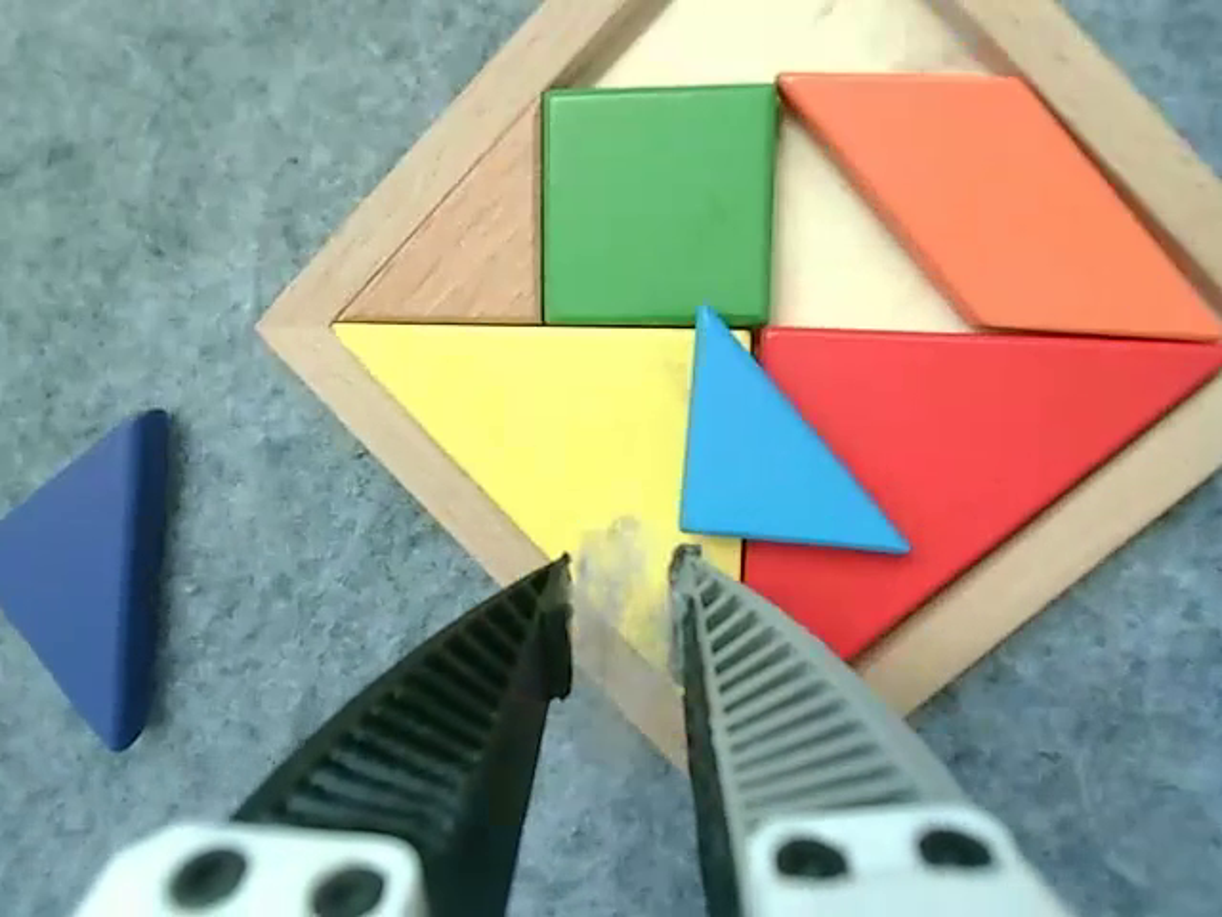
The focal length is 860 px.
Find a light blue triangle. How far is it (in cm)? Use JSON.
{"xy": [755, 449], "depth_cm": 13.2}
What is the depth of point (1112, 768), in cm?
14.4
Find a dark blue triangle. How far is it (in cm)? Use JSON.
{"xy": [86, 575], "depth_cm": 15.7}
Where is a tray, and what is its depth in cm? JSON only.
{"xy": [411, 201], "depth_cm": 13.8}
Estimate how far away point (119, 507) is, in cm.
15.4
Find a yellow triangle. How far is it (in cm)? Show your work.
Pixel: (518, 409)
Endpoints: (493, 499), (673, 328)
Span in pixels = √((673 - 493)² + (499 - 328)²) = 248 px
Actual span ≈ 4.1 cm
Depth = focal length · actual span / span in pixels = 860 · 4.1 / 248 = 14.2 cm
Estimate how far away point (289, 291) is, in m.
0.143
